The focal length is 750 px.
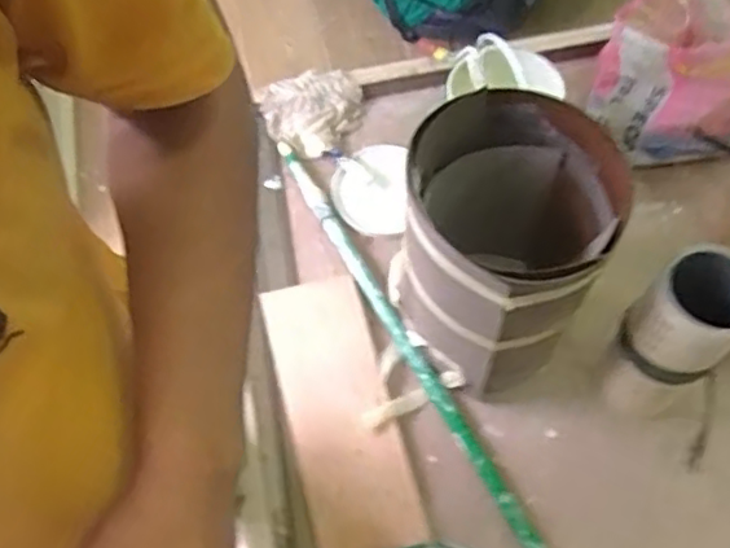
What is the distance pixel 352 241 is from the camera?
122.1 centimetres

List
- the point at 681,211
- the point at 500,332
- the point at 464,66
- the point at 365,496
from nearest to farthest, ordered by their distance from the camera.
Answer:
the point at 500,332, the point at 365,496, the point at 464,66, the point at 681,211

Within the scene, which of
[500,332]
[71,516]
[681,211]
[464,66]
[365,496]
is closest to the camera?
[71,516]

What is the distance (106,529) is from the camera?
365 mm

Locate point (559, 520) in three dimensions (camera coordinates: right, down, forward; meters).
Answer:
(0.271, 0.341, 1.048)

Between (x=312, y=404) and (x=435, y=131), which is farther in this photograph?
(x=312, y=404)

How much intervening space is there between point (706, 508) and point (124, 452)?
883 mm

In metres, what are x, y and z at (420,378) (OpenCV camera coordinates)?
(0.082, 0.154, 1.109)

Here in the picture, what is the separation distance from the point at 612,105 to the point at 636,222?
20.3cm

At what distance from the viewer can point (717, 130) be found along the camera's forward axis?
118.4 centimetres

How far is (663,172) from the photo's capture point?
127.0 cm

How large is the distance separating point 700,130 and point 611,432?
502mm

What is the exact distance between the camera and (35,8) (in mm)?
260

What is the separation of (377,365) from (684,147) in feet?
2.026

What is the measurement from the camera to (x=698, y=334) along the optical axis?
834mm

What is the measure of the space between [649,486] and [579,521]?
0.350ft

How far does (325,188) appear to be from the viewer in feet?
4.170

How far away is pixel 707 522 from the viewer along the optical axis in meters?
1.008

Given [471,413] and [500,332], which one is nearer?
[500,332]

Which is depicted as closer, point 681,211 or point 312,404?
point 312,404

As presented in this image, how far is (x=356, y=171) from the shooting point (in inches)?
49.67

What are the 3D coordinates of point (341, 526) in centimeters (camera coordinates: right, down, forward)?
(-3.2, 33.8, 101.9)

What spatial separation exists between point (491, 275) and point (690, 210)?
0.624m
